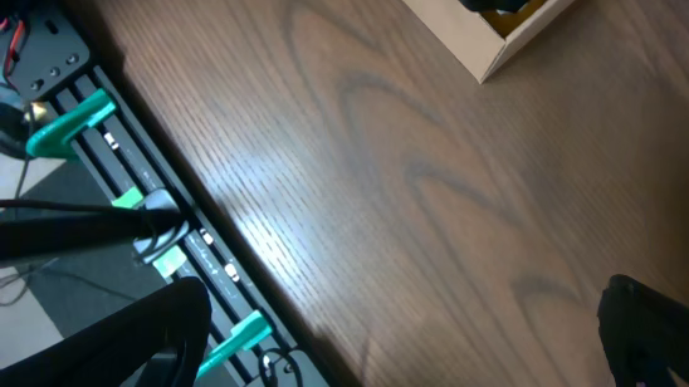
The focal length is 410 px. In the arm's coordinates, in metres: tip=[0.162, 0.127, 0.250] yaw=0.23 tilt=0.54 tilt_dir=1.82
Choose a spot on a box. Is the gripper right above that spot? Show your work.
Box: pixel (484, 45)
Going straight down, the gripper lands at: (403, 232)
Error right in the picture ~ 0.057 m
Error up in the picture ~ 0.135 m
Picture right, in the arm's axes = (cos(yaw), sin(yaw)) = (cos(0.23), sin(0.23)) = (0.974, 0.228)
Picture up, in the arm's axes = (-sin(yaw), cos(yaw)) = (-0.228, 0.974)
Move = error right * picture right + error up * picture up = 0.057 * (0.974, 0.228) + 0.135 * (-0.228, 0.974) = (0.025, 0.144) m
New position = tip + move = (0.162, 0.127) + (0.025, 0.144) = (0.187, 0.271) m
Distance to move = sqrt(0.025**2 + 0.144**2) = 0.146 m
Lined up (within 0.02 m)? 0.146 >= 0.02, so no
